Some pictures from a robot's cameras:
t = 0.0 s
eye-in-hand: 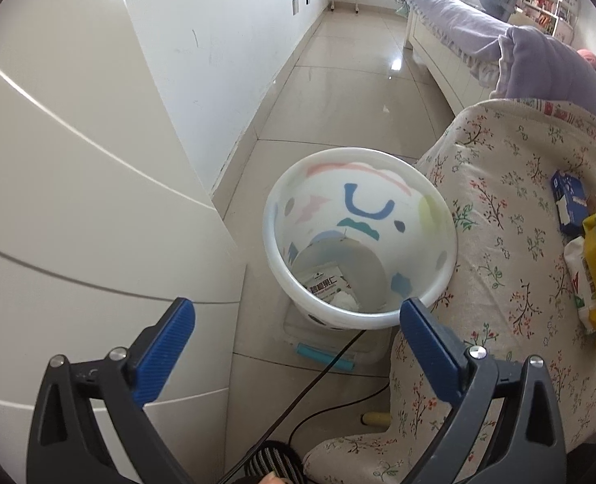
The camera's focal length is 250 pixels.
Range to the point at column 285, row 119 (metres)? 0.764 meters.
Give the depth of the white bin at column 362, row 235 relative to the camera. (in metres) 0.384 meters.
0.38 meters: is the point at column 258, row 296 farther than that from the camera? Yep.
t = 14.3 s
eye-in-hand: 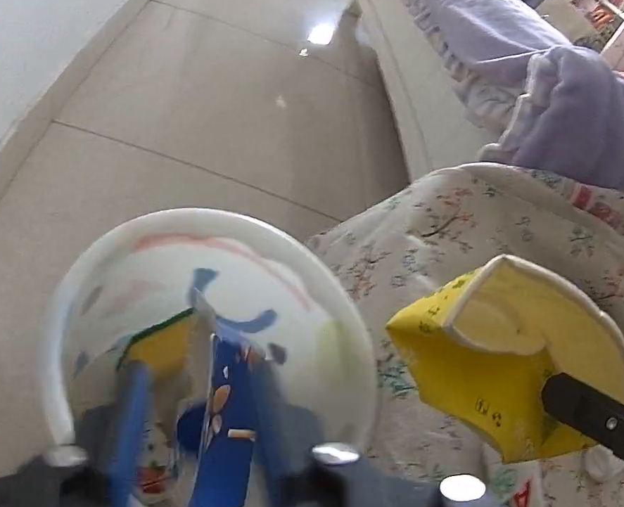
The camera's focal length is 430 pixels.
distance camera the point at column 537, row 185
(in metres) 0.343 meters.
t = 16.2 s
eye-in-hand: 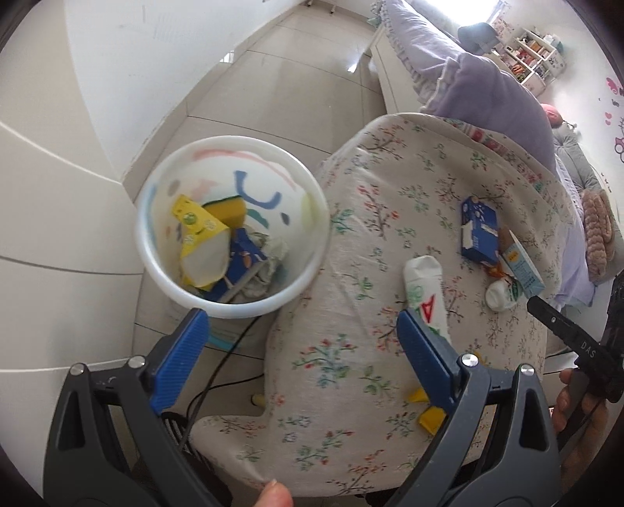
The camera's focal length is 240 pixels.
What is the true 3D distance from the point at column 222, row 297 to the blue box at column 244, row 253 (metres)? 0.067 meters.
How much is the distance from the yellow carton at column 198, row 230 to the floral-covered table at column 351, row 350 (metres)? 0.196 meters.
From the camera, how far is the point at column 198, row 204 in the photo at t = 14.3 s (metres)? 0.651 meters.
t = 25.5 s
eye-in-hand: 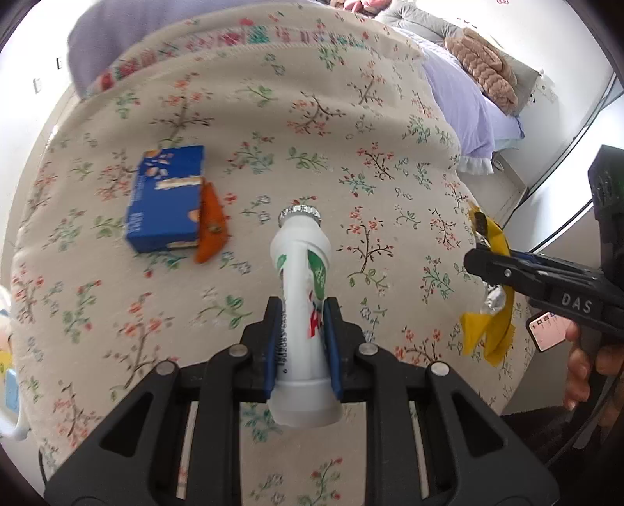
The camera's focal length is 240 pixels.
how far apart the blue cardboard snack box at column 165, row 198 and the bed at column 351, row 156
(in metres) 0.198 meters.
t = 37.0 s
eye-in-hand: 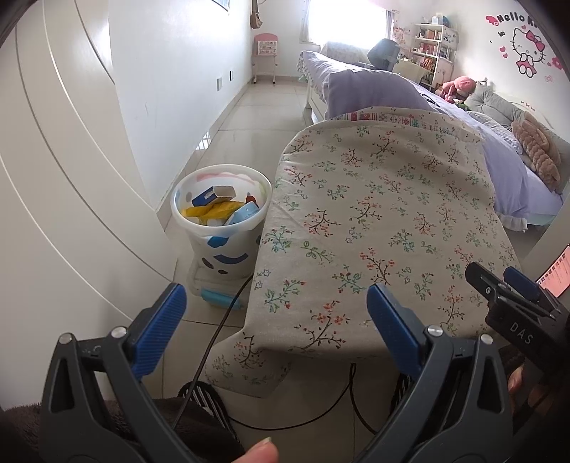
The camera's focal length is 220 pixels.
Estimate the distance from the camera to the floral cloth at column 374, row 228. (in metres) 0.320 meters.
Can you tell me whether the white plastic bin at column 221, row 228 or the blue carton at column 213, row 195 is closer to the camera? The white plastic bin.
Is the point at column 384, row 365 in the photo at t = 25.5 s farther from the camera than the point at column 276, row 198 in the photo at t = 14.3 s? Nope.
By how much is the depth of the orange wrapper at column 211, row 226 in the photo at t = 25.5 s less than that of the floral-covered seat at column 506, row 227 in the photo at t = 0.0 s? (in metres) 0.027 meters.
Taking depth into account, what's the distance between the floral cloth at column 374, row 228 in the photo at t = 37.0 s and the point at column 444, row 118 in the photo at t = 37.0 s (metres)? 0.377 meters.
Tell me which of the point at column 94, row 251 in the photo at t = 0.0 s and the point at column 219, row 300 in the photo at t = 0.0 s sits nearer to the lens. The point at column 94, row 251 in the photo at t = 0.0 s.
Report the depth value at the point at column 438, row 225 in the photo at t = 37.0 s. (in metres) 0.330 meters.
